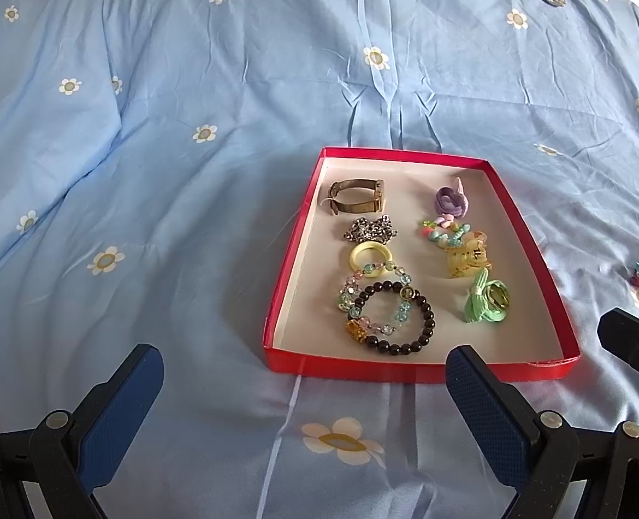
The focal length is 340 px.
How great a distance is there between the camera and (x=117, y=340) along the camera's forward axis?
24.3 centimetres

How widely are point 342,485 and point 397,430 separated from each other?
0.189 ft

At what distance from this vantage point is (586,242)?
282 millimetres

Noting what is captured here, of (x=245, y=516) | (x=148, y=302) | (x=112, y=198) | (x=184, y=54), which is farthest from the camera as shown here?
(x=184, y=54)

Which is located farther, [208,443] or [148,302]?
[148,302]

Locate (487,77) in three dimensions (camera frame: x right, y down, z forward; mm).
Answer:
(307, -323, 486)

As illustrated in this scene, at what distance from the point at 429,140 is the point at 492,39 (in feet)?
0.925

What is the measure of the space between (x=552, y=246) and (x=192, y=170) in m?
0.477

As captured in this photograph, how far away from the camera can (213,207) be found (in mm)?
380

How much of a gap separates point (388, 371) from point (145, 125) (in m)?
0.653

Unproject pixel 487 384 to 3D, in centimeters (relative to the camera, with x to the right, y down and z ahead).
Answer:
(4.7, 3.5, 8.1)

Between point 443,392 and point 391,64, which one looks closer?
point 443,392

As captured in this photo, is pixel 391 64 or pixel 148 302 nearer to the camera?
pixel 148 302

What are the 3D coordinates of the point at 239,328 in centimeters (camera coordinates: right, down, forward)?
(-5.7, 4.9, 23.2)

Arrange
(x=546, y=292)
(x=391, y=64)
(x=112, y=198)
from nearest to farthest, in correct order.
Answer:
1. (x=546, y=292)
2. (x=112, y=198)
3. (x=391, y=64)

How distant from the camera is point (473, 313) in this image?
0.737ft

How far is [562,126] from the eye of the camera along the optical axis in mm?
448

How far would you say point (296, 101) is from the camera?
523 mm

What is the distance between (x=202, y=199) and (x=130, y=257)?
118 mm

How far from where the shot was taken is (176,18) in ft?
1.650

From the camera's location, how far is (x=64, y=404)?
0.627 ft

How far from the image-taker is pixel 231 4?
48.2 centimetres

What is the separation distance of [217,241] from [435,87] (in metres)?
0.448
